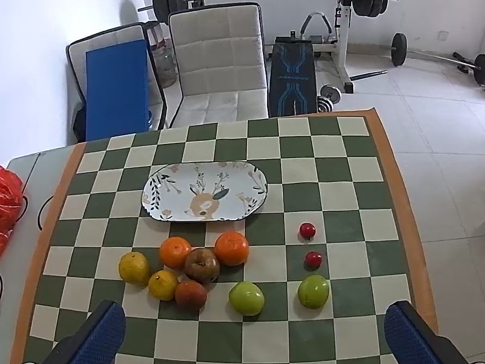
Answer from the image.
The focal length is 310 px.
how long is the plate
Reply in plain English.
I'd put the plate at 28 centimeters.
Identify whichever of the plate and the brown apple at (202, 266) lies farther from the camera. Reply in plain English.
The plate, I'd say.
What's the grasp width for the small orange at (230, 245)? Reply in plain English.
I'd put it at 6 centimeters.
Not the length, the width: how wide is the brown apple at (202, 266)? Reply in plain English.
I'd say 6 centimeters.
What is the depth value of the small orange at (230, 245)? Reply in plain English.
Around 56 centimeters.
